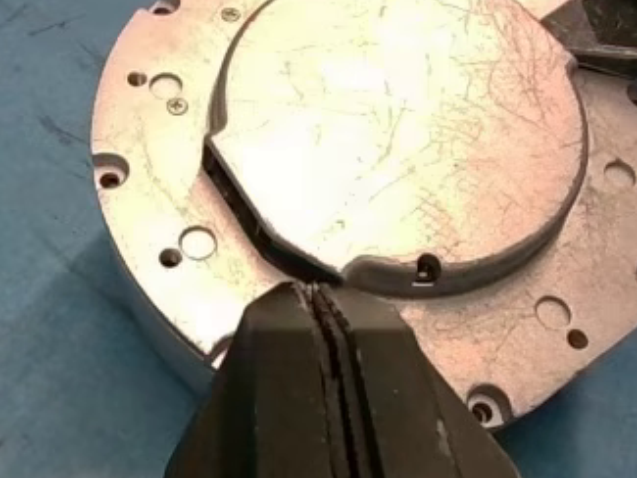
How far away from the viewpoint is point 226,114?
0.379 ft

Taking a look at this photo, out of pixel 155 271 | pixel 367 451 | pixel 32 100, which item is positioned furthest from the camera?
pixel 32 100

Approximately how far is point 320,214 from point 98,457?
4.9cm

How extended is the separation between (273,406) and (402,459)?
1.2cm

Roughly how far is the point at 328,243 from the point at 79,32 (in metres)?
0.139

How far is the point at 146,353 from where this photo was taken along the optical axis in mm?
131

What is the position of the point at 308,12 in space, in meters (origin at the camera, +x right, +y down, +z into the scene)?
(-0.002, -0.037, 0.128)

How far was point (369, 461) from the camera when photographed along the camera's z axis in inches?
2.67

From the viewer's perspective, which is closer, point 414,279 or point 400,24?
point 414,279

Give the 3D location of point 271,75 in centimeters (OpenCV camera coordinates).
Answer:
(-0.7, -2.5, 12.0)

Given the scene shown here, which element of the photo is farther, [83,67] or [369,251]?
[83,67]

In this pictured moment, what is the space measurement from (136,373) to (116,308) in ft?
0.050

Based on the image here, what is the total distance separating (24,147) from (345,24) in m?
0.081

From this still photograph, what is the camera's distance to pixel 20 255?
0.141 metres

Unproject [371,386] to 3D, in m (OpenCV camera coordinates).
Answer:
(0.005, 0.014, 0.074)

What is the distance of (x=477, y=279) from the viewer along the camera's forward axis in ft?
0.368

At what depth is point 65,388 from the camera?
0.121 metres

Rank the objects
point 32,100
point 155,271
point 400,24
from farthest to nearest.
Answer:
point 32,100
point 400,24
point 155,271

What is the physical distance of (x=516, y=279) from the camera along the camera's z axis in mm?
116

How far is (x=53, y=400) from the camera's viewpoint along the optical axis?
11.9cm

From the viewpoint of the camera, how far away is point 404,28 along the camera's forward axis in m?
0.129

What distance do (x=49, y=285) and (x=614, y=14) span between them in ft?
0.370
